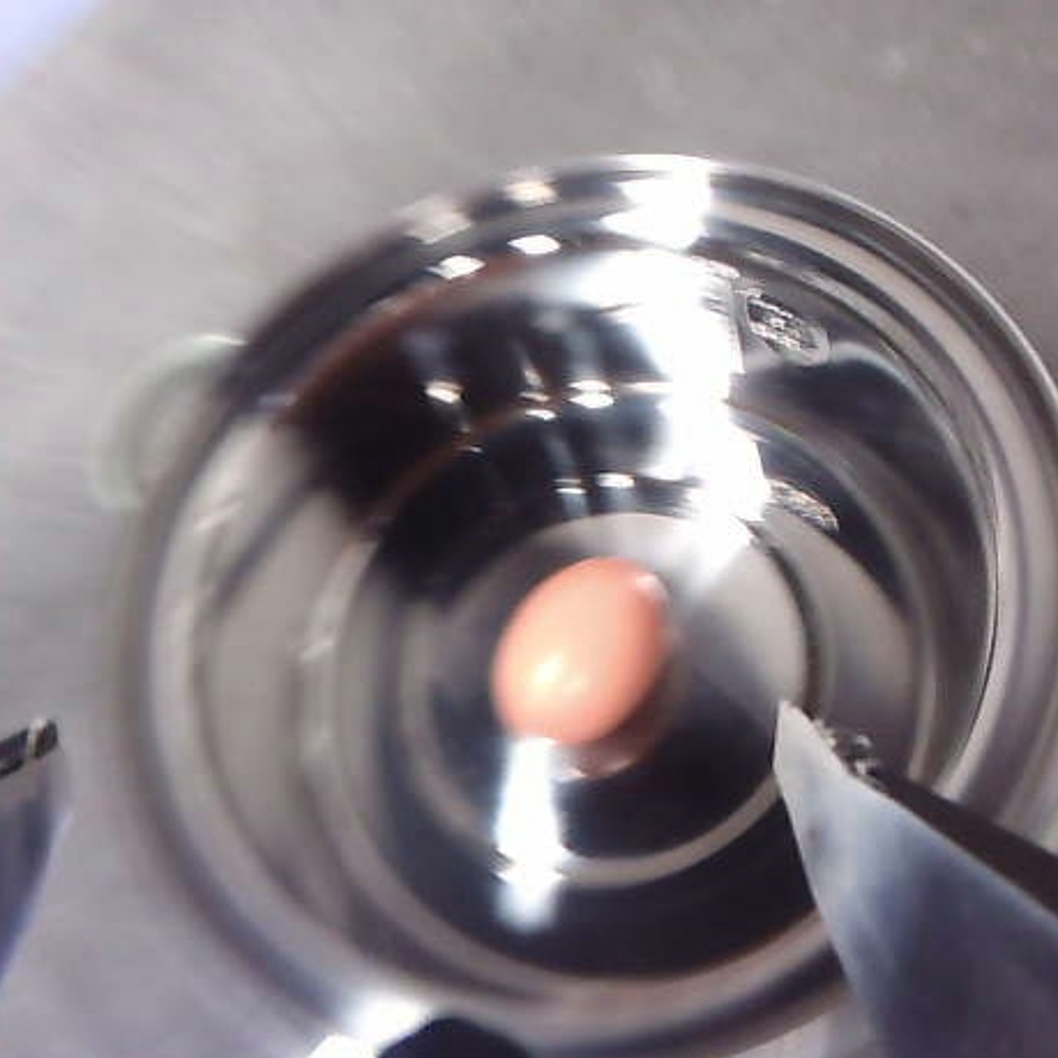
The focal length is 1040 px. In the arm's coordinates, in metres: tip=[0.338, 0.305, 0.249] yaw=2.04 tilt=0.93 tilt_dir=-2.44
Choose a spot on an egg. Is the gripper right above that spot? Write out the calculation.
Egg: at (577, 653)
Spot straight below the gripper: (643, 989)
Offset right in the image ≈ 0.000 m
Offset up in the image ≈ 0.074 m
Image right, in the arm's axes = (cos(yaw), sin(yaw)) = (cos(2.04), sin(2.04)) = (-0.452, 0.892)
Image up, in the arm's axes = (-sin(yaw), cos(yaw)) = (-0.892, -0.452)
Move = offset right * image right + offset up * image up = 0.000 * (-0.452, 0.892) + 0.074 * (-0.892, -0.452) = (-0.066, -0.033) m
Goal = tip + move = (0.338, 0.305) + (-0.066, -0.033) = (0.272, 0.272) m
Length of the move = sqrt((-0.066)^2 + (-0.033)^2) = 0.074 m
Lined up (within 0.02 m)? 0.074 >= 0.02, so no
